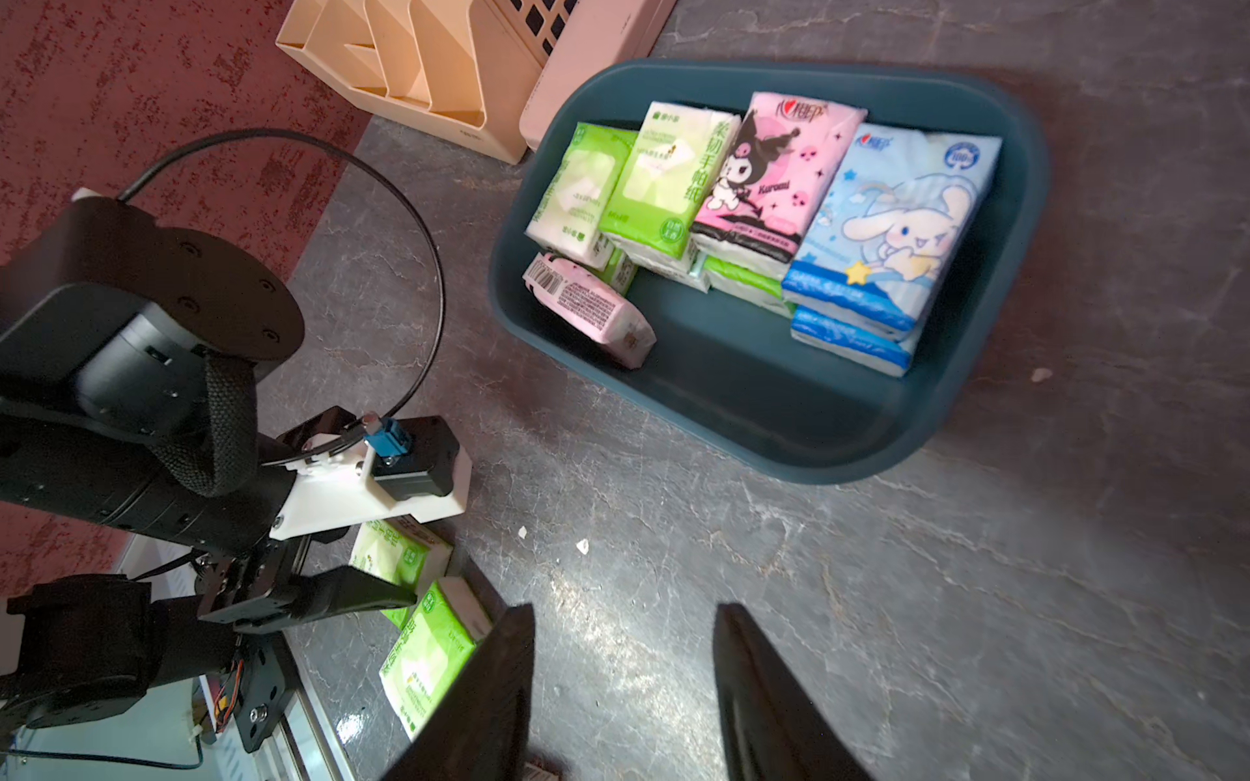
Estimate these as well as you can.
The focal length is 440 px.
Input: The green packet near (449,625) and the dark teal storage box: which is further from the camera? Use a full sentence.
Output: When the green packet near (449,625) and the dark teal storage box are compared by camera distance, the farther is the green packet.
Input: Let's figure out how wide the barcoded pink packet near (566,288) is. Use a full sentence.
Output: For the barcoded pink packet near (566,288), the width is 2.8 cm.
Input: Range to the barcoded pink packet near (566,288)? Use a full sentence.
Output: From where the picture was taken, the barcoded pink packet near (566,288) is about 25.0 cm away.
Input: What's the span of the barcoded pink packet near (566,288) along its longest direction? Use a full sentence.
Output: Physically, the barcoded pink packet near (566,288) is about 8.6 cm in length.
